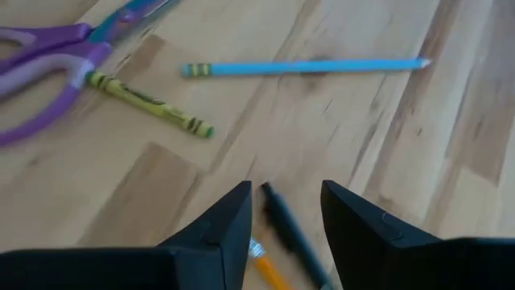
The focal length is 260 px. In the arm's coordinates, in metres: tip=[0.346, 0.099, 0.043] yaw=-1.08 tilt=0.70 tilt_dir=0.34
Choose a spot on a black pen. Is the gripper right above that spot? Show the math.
Black pen: at (289, 225)
Going straight down, the gripper lands at: (269, 204)
Error right in the picture ≈ 0.011 m
Error up in the picture ≈ -0.013 m
Picture right, in the arm's axes = (cos(yaw), sin(yaw)) = (cos(-1.08), sin(-1.08)) = (0.471, -0.882)
Picture up, in the arm's axes = (-sin(yaw), cos(yaw)) = (0.882, 0.471)
Move = error right * picture right + error up * picture up = 0.011 * (0.471, -0.882) + (-0.013) * (0.882, 0.471) = (-0.006, -0.016) m
Target = tip + move = (0.346, 0.099) + (-0.006, -0.016) = (0.340, 0.083) m
Length of the move = sqrt((-0.006)^2 + (-0.016)^2) = 0.017 m
Lined up (within 0.02 m)? 0.017 < 0.02, so yes
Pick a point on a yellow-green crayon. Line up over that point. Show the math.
Yellow-green crayon: at (149, 103)
Going straight down, the gripper lands at: (269, 204)
Error right in the picture ≈ -0.077 m
Error up in the picture ≈ 0.060 m
Picture right, in the arm's axes = (cos(yaw), sin(yaw)) = (cos(-1.08), sin(-1.08)) = (0.471, -0.882)
Picture up, in the arm's axes = (-sin(yaw), cos(yaw)) = (0.882, 0.471)
Move = error right * picture right + error up * picture up = -0.077 * (0.471, -0.882) + 0.060 * (0.882, 0.471) = (0.017, 0.096) m
Target = tip + move = (0.346, 0.099) + (0.017, 0.096) = (0.363, 0.195) m
Length of the move = sqrt(0.017^2 + 0.096^2) = 0.097 m
Lined up already (within 0.02 m)? 0.097 >= 0.02, so no
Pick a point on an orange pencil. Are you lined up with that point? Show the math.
Orange pencil: at (265, 264)
Going straight down, the gripper lands at: (269, 204)
Error right in the picture ≈ -0.002 m
Error up in the picture ≈ -0.034 m
Picture right, in the arm's axes = (cos(yaw), sin(yaw)) = (cos(-1.08), sin(-1.08)) = (0.471, -0.882)
Picture up, in the arm's axes = (-sin(yaw), cos(yaw)) = (0.882, 0.471)
Move = error right * picture right + error up * picture up = -0.002 * (0.471, -0.882) + (-0.034) * (0.882, 0.471) = (-0.031, -0.014) m
Target = tip + move = (0.346, 0.099) + (-0.031, -0.014) = (0.315, 0.085) m
Length of the move = sqrt((-0.031)^2 + (-0.014)^2) = 0.034 m
Lined up (within 0.02 m)? 0.034 >= 0.02, so no
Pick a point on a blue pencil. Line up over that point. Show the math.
Blue pencil: at (306, 66)
Going straight down, the gripper lands at: (269, 204)
Error right in the picture ≈ 0.027 m
Error up in the picture ≈ 0.097 m
Picture right, in the arm's axes = (cos(yaw), sin(yaw)) = (cos(-1.08), sin(-1.08)) = (0.471, -0.882)
Picture up, in the arm's axes = (-sin(yaw), cos(yaw)) = (0.882, 0.471)
Move = error right * picture right + error up * picture up = 0.027 * (0.471, -0.882) + 0.097 * (0.882, 0.471) = (0.098, 0.022) m
Target = tip + move = (0.346, 0.099) + (0.098, 0.022) = (0.444, 0.121) m
Length of the move = sqrt(0.098^2 + 0.022^2) = 0.100 m
Lined up already (within 0.02 m)? 0.100 >= 0.02, so no
